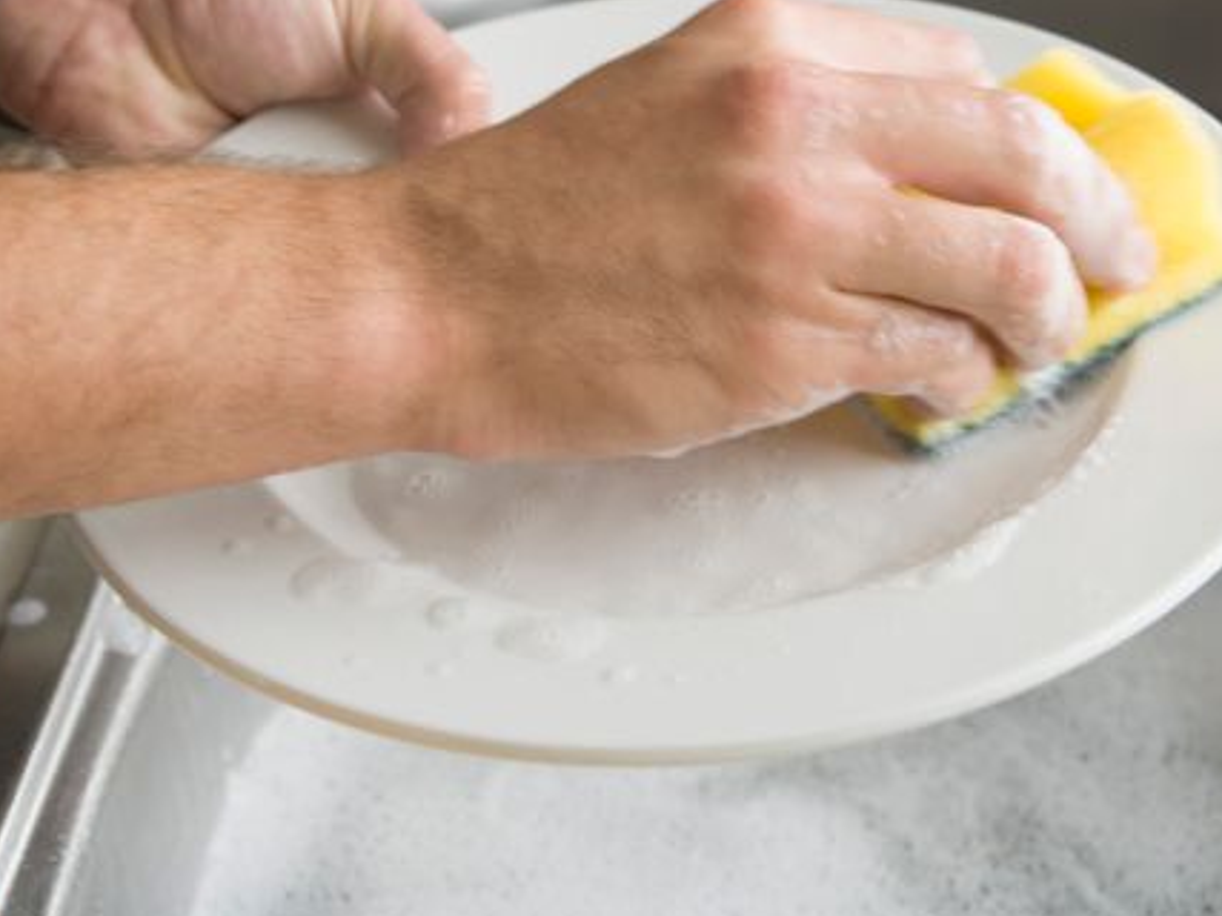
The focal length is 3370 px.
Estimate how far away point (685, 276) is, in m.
0.73
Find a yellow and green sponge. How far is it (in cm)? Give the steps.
Location: (1166, 213)
Endpoints: (934, 447), (1183, 110)
Size in pixels = sqrt((1183 - 934)^2 + (447 - 110)^2) = 419 px
True size ≈ 10.0 cm
Distance from the camera = focal length * true size / size in pixels = 3370 * 10.0 / 419 = 80.4 cm
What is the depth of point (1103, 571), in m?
0.71
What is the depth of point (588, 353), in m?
0.74
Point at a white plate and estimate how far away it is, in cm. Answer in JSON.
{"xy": [748, 522], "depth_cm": 78.0}
